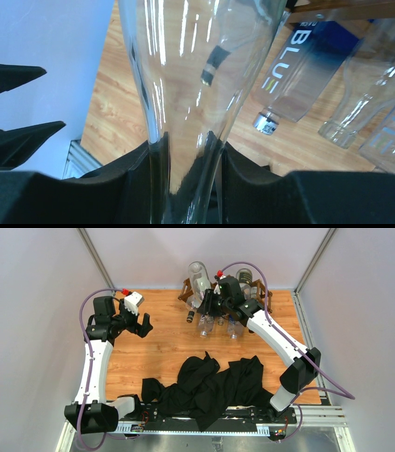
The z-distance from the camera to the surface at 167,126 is 11.5 cm.
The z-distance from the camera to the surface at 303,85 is 26.2 cm.
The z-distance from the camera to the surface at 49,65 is 57.8 cm.
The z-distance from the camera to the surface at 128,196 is 6.7 cm.
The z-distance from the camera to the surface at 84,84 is 68.2 cm.
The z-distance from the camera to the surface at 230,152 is 10.1 cm.
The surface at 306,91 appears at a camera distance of 26.6 cm.
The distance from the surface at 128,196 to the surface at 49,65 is 67.1 cm.
